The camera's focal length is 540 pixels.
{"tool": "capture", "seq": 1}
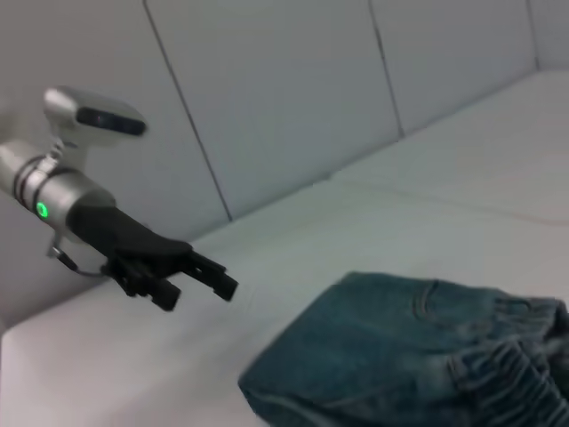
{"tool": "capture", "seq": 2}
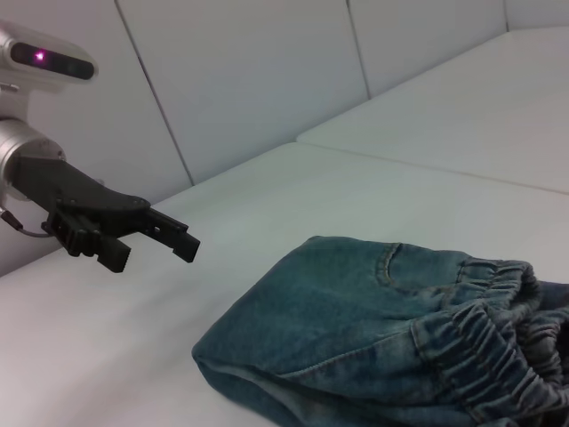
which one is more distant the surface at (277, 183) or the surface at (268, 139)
The surface at (268, 139) is the farther one.
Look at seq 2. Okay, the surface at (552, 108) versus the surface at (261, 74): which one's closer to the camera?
The surface at (552, 108) sits closer.
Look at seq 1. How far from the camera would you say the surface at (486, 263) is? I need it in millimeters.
Somewhere near 574 mm.
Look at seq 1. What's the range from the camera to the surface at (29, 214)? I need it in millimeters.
836 mm, roughly.
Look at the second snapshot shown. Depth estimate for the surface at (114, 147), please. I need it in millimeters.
The camera is 879 mm from the surface at (114, 147).
